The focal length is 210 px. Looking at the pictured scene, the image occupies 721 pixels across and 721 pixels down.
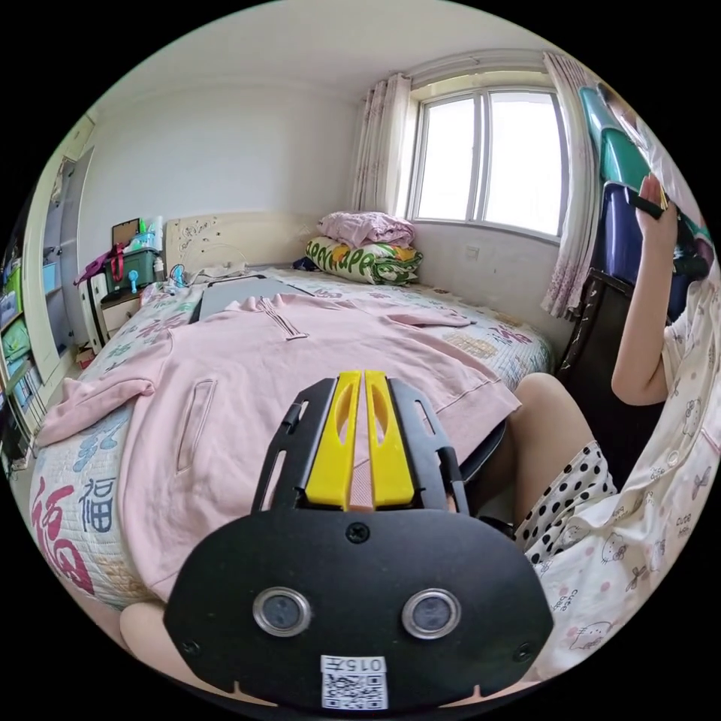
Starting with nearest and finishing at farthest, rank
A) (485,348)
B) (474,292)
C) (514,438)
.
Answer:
(514,438) → (485,348) → (474,292)

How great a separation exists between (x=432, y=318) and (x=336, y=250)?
6.017 ft

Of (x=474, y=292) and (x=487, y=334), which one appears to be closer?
(x=487, y=334)

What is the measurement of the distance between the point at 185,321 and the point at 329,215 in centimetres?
247.0

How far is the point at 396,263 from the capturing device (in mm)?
2243

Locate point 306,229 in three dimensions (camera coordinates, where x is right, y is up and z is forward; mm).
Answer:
(-919, 2296, 2993)

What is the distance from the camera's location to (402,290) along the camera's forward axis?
2.13 meters

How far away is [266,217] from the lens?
257.3cm

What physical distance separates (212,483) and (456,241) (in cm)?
273.3

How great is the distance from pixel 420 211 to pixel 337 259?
1.65 metres

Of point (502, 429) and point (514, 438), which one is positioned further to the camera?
point (514, 438)

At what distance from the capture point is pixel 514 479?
566 mm

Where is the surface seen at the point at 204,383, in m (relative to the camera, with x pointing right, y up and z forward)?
(-0.399, -0.039, 0.449)

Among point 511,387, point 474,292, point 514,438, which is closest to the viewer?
point 514,438

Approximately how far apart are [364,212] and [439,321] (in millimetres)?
2130

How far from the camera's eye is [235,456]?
12.05 inches

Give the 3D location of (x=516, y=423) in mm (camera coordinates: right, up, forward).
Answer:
(518, -184, 580)

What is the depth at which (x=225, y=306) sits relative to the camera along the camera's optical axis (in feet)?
3.58

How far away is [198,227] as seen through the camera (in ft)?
6.80

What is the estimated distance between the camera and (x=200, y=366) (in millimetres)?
521

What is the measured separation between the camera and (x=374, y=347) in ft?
2.38

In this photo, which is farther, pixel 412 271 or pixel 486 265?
pixel 412 271
